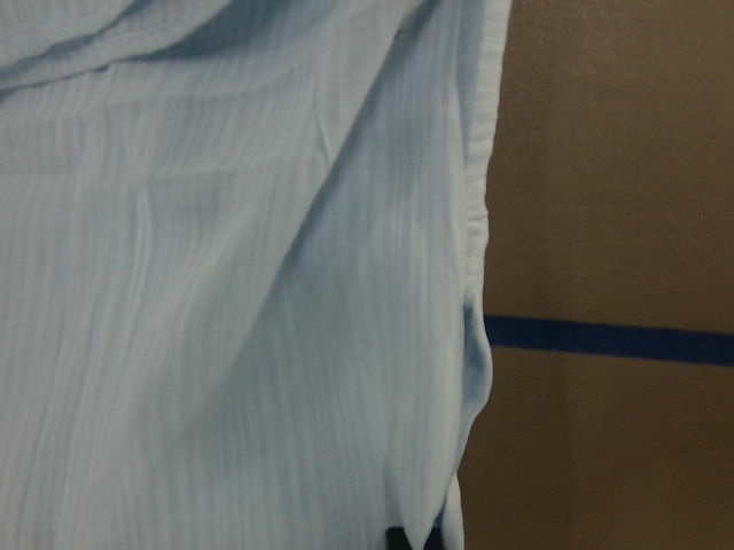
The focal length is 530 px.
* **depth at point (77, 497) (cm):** 17.7
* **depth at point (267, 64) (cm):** 17.2
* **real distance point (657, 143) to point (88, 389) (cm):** 19.7
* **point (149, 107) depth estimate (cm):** 17.7
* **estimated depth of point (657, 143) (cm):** 16.1
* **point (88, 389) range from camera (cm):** 17.6
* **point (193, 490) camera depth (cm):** 17.1
